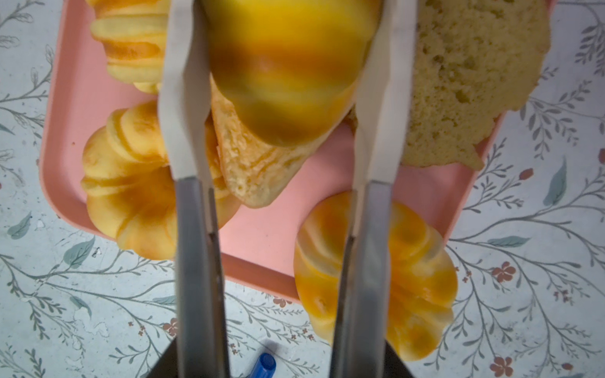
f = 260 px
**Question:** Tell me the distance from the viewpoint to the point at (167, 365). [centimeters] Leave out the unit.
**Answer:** 6.3

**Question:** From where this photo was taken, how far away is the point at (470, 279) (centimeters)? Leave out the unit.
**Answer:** 20.8

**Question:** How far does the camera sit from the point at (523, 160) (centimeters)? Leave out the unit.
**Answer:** 18.9

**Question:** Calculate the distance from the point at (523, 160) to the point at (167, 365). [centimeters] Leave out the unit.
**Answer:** 22.9

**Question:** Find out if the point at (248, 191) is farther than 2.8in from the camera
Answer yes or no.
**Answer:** Yes.

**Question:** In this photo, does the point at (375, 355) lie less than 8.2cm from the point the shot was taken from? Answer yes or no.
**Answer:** Yes.

